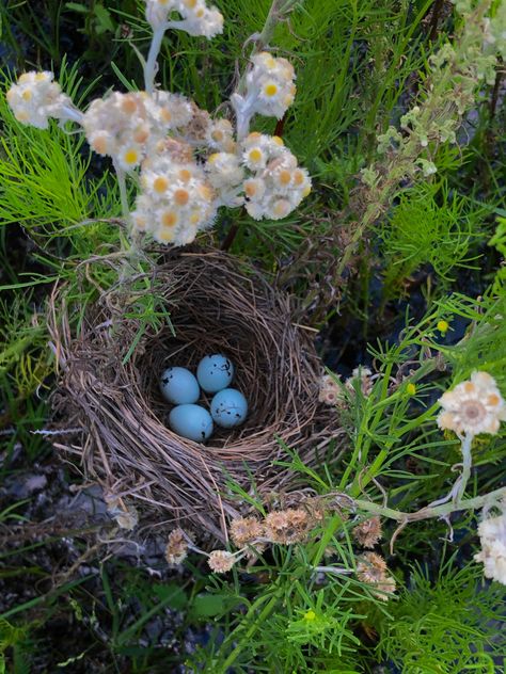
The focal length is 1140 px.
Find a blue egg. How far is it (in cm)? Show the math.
Pixel: (191, 422)
Endpoints: (171, 413), (211, 432)
Apparent size = sqrt((211 - 171)^2 + (432 - 413)^2) = 44 px
Actual size ≈ 2.4 cm
Depth = focal length * actual size / apparent size = 1140 * 2.4 / 44 = 62.2 cm
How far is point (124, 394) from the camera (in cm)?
54.8
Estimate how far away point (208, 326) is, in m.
0.633
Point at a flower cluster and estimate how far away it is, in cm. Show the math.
Pixel: (133, 124)
Endpoints: (87, 138), (190, 108)
Apparent size = sqrt((190 - 87)^2 + (138 - 108)^2) = 107 px
Actual size ≈ 3.8 cm
Depth = focal length * actual size / apparent size = 1140 * 3.8 / 107 = 40.5 cm
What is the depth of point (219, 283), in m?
0.601
